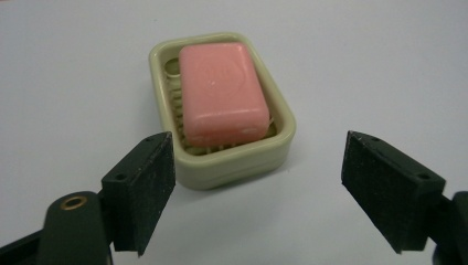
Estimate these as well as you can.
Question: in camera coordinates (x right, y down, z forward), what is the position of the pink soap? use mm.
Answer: -7, -25, 152

